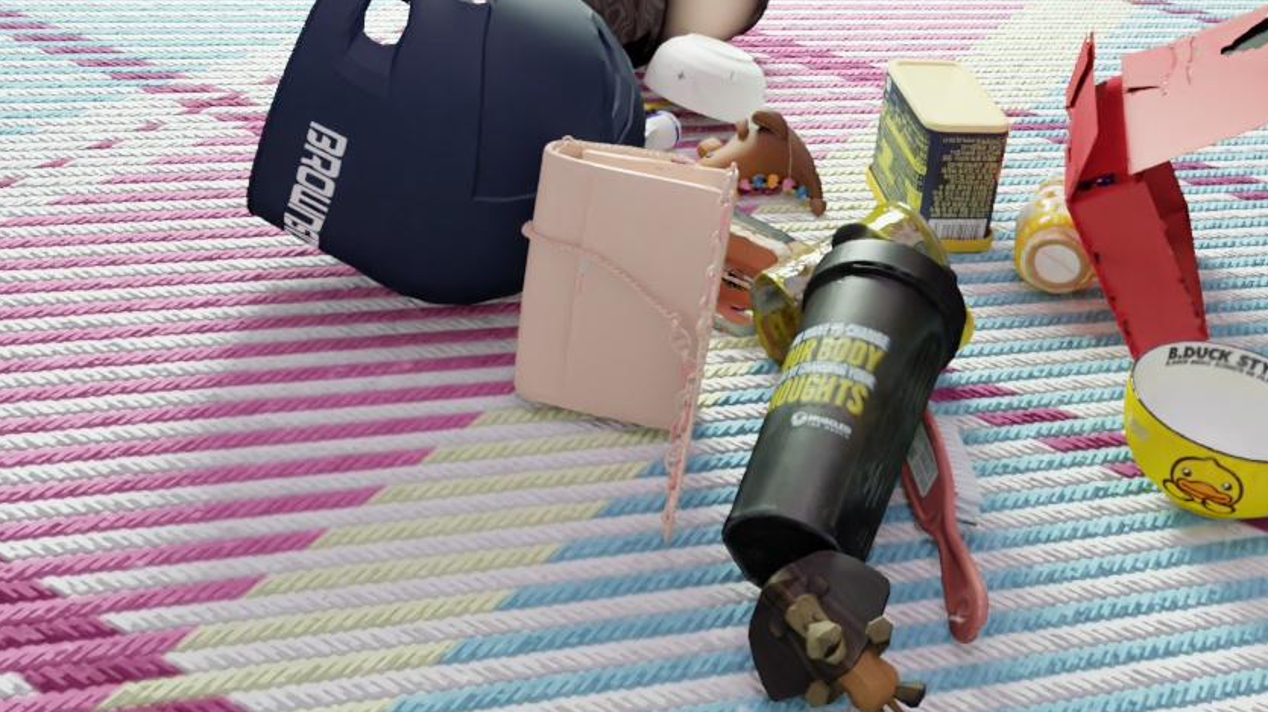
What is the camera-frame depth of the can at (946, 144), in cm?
108.3
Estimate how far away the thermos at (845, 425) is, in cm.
76.2
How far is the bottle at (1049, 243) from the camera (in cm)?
103.2
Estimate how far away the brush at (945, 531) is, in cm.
75.1
